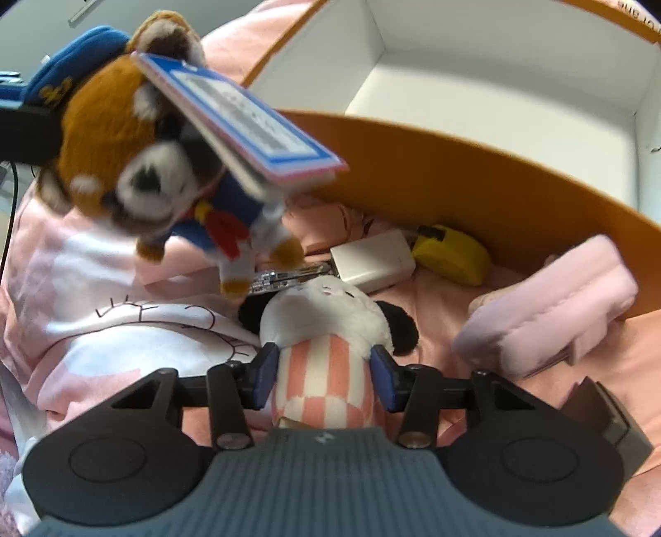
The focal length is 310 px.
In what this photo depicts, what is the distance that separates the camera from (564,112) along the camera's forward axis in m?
0.186

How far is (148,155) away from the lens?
0.228ft

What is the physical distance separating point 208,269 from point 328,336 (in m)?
0.113

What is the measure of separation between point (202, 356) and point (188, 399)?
0.315 ft

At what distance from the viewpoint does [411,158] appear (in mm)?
134

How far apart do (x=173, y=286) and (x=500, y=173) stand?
0.207m

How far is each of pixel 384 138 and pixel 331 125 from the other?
0.096 ft

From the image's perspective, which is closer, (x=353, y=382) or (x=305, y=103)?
(x=353, y=382)

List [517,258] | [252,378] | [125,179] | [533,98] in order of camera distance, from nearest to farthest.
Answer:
1. [125,179]
2. [252,378]
3. [517,258]
4. [533,98]

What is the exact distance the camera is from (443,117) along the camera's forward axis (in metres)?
0.232

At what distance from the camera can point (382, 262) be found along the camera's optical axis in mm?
214

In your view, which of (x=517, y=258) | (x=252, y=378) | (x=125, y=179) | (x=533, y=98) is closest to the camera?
(x=125, y=179)

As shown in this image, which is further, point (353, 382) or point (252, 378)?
point (353, 382)

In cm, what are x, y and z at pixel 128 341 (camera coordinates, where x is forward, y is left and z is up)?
(16.4, 12.4, -3.9)

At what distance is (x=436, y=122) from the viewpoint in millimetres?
233

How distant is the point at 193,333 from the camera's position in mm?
184

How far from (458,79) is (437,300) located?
0.218 m

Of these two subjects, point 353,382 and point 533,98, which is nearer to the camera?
point 353,382

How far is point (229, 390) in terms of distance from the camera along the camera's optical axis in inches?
3.17

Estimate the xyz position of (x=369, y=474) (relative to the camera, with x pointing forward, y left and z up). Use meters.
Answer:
(0.047, -0.008, -0.035)

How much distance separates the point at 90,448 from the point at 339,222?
218 millimetres

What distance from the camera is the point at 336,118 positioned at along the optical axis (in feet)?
0.437

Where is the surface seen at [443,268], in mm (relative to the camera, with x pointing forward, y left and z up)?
(192, -77, 7)
